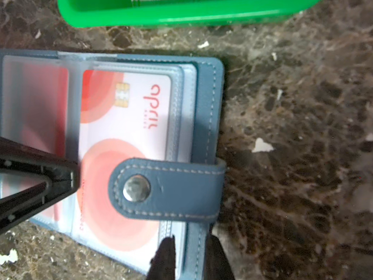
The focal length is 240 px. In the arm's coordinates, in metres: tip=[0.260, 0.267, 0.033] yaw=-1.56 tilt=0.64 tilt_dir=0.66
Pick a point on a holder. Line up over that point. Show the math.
Holder: at (206, 112)
Going straight down, the gripper lands at: (195, 238)
Offset right in the image: about 0.005 m
Offset up in the image: about 0.050 m
Image right, in the arm's axes = (cos(yaw), sin(yaw)) = (cos(-1.56), sin(-1.56)) = (0.011, -1.000)
Image up, in the arm's axes = (-sin(yaw), cos(yaw)) = (1.000, 0.011)
Move = offset right * image right + offset up * image up = 0.005 * (0.011, -1.000) + 0.050 * (1.000, 0.011) = (0.050, -0.004) m
New position = tip + move = (0.260, 0.267) + (0.050, -0.004) = (0.310, 0.263) m
Length of the move = sqrt(0.050^2 + (-0.004)^2) = 0.050 m
Already lined up (within 0.02 m)? 0.050 >= 0.02, so no
